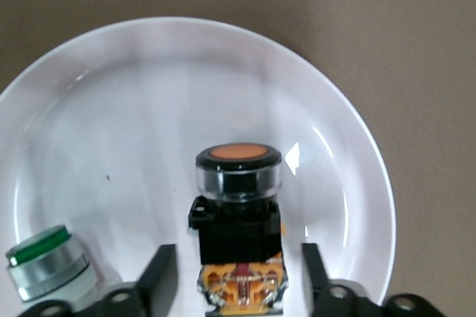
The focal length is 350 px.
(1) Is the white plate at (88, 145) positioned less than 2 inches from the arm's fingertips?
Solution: No.
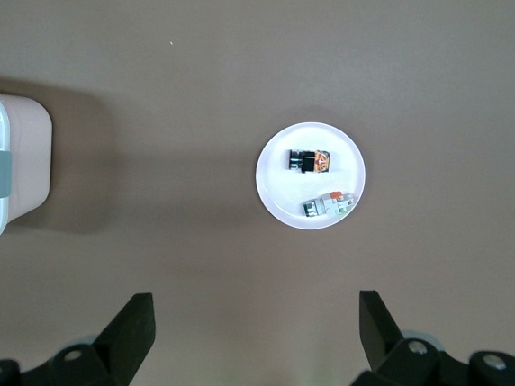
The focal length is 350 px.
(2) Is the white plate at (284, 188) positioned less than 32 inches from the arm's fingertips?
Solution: Yes.
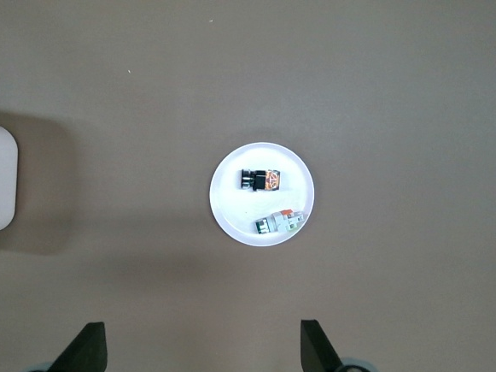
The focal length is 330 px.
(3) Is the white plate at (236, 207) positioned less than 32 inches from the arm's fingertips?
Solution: Yes.
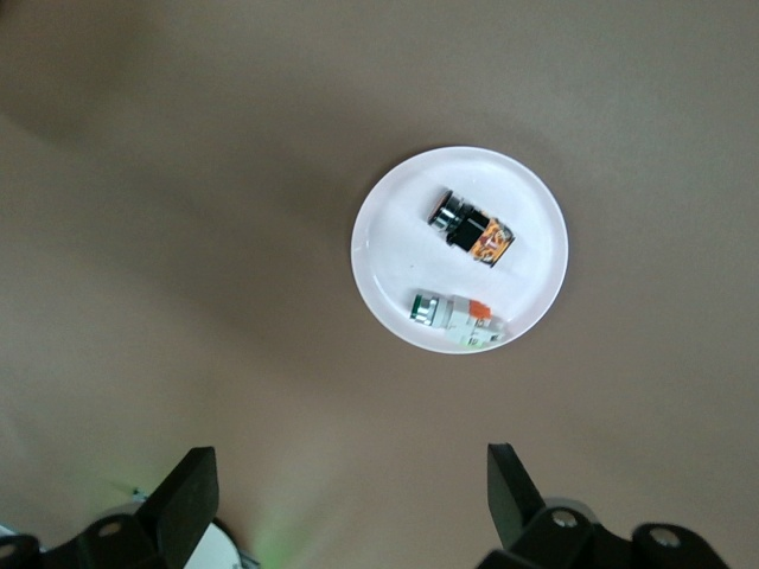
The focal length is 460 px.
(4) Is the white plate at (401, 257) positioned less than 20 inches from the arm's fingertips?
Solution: Yes.
